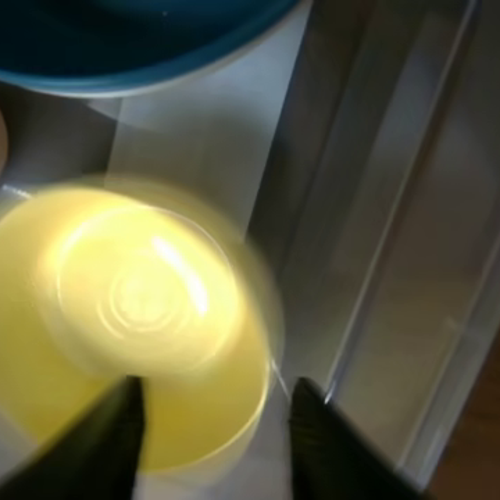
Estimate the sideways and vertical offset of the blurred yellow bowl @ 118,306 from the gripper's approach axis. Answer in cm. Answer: left 4.2 centimetres, down 3.5 centimetres
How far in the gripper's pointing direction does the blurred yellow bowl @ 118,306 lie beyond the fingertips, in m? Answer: 0.099 metres
